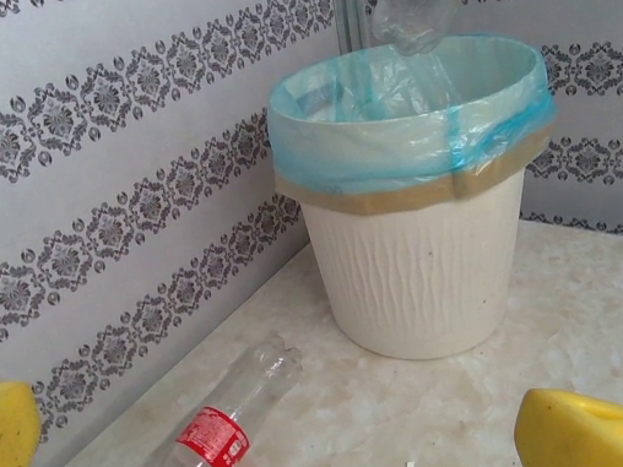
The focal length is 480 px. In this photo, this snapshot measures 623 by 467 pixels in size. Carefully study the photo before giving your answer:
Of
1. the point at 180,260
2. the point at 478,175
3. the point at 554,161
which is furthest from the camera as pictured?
the point at 554,161

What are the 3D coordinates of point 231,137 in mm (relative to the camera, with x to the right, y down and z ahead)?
(-111, -131, 657)

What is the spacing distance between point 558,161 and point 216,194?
1.683 feet

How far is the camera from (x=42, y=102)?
17.52 inches

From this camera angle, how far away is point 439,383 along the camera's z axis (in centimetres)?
53.2

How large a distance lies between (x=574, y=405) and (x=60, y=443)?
58.3 cm

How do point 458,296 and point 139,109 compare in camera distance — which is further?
point 139,109

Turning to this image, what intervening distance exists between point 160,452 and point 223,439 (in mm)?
109

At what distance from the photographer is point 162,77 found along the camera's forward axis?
551 mm

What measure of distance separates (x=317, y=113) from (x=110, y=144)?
0.790 feet

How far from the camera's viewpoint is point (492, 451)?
0.46 meters

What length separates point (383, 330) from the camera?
1.793 feet

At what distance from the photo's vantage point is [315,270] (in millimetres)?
744

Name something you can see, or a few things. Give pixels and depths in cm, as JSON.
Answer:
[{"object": "bin", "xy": [416, 267], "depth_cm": 47.4}]

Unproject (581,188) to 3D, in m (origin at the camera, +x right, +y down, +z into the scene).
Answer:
(0.405, -0.068, 0.754)

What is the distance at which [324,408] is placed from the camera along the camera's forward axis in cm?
52.9

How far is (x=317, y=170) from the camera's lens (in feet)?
1.45

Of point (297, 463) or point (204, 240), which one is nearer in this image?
point (297, 463)
